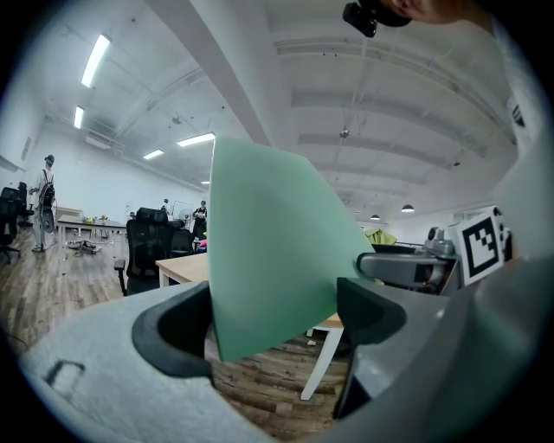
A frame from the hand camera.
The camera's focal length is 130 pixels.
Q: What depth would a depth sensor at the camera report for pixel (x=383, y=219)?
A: 6.09 meters
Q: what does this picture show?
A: a wide fisheye view from a gripper holding a pale green, flat-sided object in a big white room with desks, black office chairs and a wood-look floor.
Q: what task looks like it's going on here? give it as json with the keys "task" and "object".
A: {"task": "holding an object in the gripper", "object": "flat-sided pale green item"}
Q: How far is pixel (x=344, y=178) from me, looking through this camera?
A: 5.07 meters
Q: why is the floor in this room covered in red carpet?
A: it isn't red carpet, the floor has a brown wood-look finish.
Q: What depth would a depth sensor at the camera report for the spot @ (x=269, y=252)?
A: 0.11 meters
